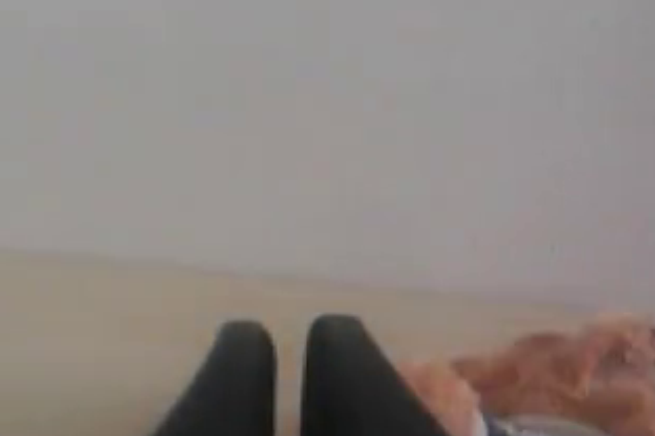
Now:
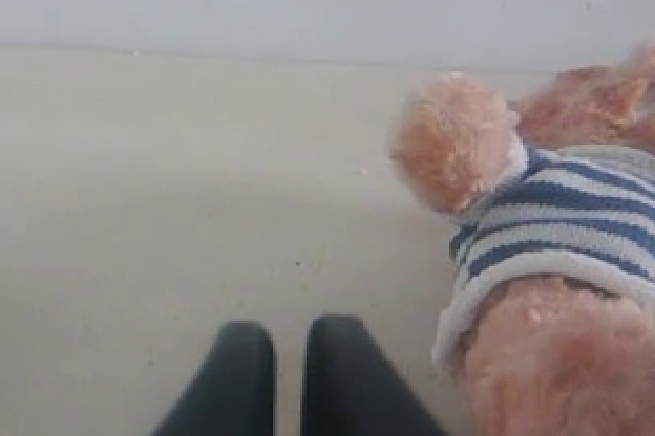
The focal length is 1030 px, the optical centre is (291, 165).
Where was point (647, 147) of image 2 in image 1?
[597, 422]
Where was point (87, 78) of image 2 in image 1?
[83, 294]
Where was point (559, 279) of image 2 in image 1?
out of view
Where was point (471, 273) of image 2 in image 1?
out of view
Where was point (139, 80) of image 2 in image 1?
[132, 298]
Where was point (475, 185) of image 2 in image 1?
out of view
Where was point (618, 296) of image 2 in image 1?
out of view
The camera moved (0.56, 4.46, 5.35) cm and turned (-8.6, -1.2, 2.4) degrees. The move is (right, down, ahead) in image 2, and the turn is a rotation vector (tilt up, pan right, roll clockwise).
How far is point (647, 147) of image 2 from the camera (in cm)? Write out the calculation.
Same point in image 1: (597, 422)
Lens distortion: small
Corrected for the turn = (597, 422) rotated by (8.6, 1.2, -2.4) degrees = (620, 251)
Shift in y = 251 - 147 = 104 px
Pixels from centre = 251 - 165 = 86 px
Depth = (focal length * move down - pixels from centre * move ahead) / shift = (1030 * 4.46 - 86 * 5.35) / 104 = (4593.8 - 460.1) / 104 = 4133.7 / 104 = 39.7 cm
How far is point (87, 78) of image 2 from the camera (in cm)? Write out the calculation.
Same point in image 1: (83, 294)
Lens distortion: small
Corrected for the turn = (83, 294) rotated by (8.6, 1.2, -2.4) degrees = (109, 147)
Shift in y = 147 - 78 = 69 px
Pixels from centre = 147 - 165 = -18 px
Depth = (focal length * move down - pixels from centre * move ahead) / shift = (1030 * 4.46 - (-18) * 5.35) / 69 = (4593.8 - (-96.3)) / 69 = 4690.1 / 69 = 68.0 cm
